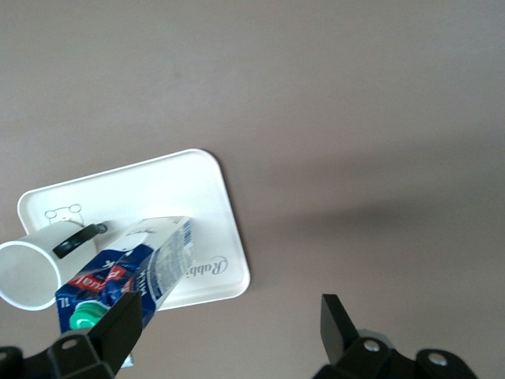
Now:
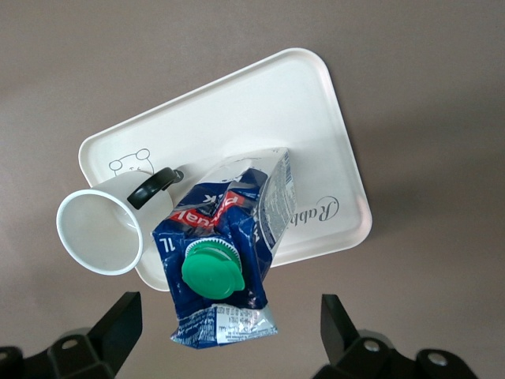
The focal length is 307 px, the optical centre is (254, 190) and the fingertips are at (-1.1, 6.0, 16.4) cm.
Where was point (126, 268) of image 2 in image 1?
[45, 305]
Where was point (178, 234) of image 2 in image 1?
[72, 296]
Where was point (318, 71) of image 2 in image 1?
[213, 167]
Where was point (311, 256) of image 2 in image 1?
[204, 301]
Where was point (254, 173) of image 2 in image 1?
[142, 248]
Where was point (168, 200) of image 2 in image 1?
[92, 247]
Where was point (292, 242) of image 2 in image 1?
[190, 288]
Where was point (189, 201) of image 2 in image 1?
[91, 266]
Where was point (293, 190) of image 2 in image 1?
[192, 249]
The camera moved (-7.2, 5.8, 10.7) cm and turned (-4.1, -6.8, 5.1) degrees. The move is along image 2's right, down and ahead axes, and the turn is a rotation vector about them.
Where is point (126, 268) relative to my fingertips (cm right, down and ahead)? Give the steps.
Match in image 1: (45, 305)
Lens distortion: small, but there's too little parallax to triangulate reliably
Depth ≈ 31.4 cm
Right of the camera = (x - centre x) * depth / focal length = (126 - 254) * 31.4 / 307 = -13.1 cm
Down from the camera = (y - centre y) * depth / focal length = (268 - 190) * 31.4 / 307 = 8.0 cm
From the fingertips = (right, down, depth) - fingertips = (-13.1, 8.0, 31.4) - (-1.1, 6.0, 16.4) = (-12.0, 2.0, 15.0) cm
Between the fingers? no
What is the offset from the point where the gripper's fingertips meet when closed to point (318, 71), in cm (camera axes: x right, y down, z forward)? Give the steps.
Match in image 1: (213, 167)
Lens distortion: small
With the camera's turn undone = (213, 167) rotated by (4.1, 6.8, -5.1) degrees = (247, 147)
Shift in y = 147 - 71 = 76 px
Pixels from centre = 147 - 190 = -43 px
Depth = (focal length * move down - pixels from centre * move ahead) / shift = (307 * 5.8 - (-43) * 10.7) / 76 = (1780.6 - (-460.1)) / 76 = 2240.7 / 76 = 29.5 cm
Right of the camera ≈ 6.2 cm
Down from the camera ≈ -11.6 cm
From the fingertips = (right, down, depth) - fingertips = (6.2, -11.6, 29.5) - (-1.1, 6.0, 16.4) = (7.3, -17.6, 13.1) cm
Between the fingers? no
